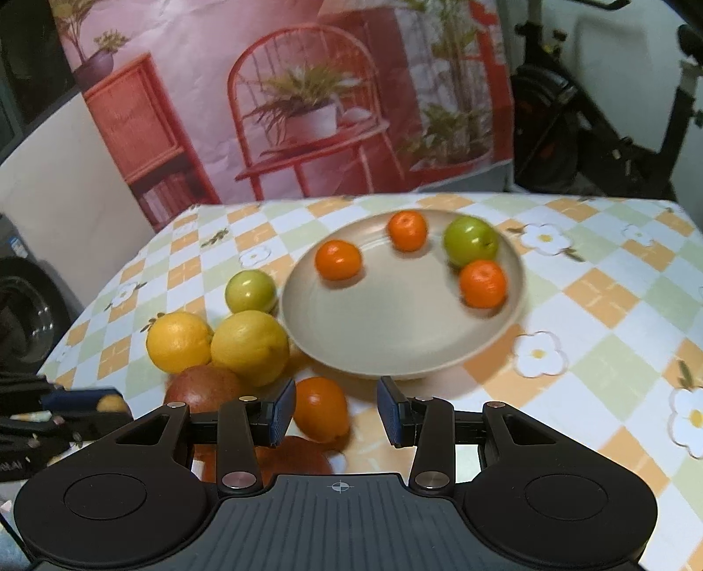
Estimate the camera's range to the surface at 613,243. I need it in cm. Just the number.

23.9

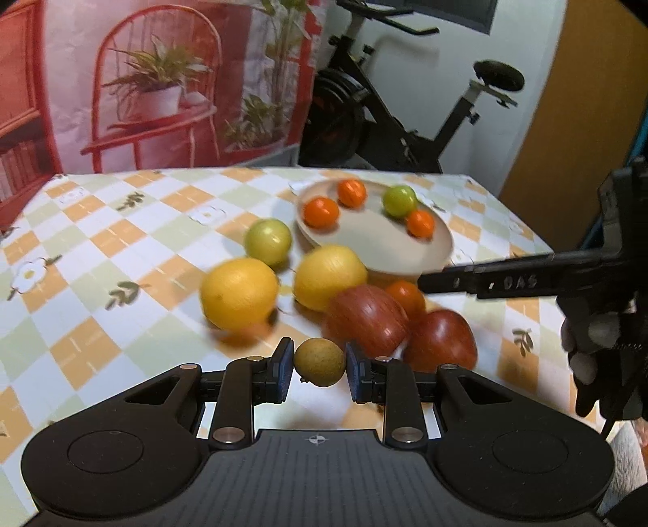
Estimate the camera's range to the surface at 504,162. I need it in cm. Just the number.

119.8

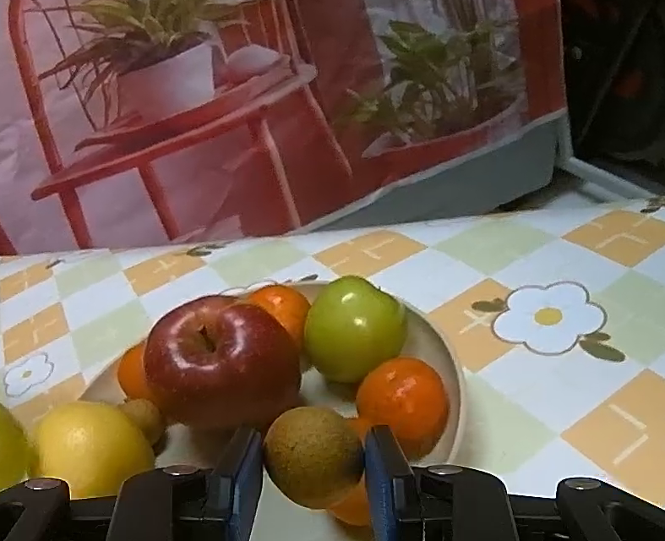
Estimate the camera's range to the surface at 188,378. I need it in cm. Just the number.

25.5

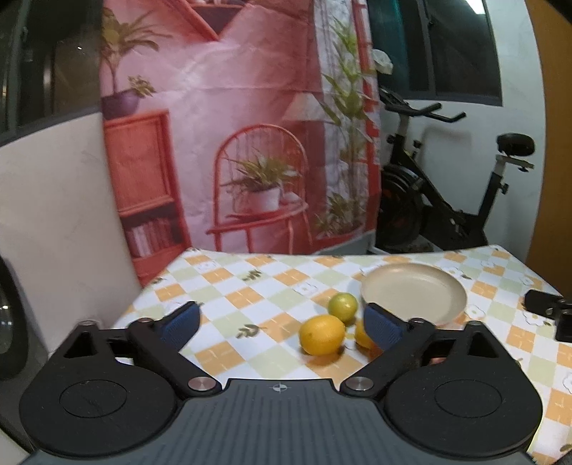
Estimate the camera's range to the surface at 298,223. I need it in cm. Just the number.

116.2

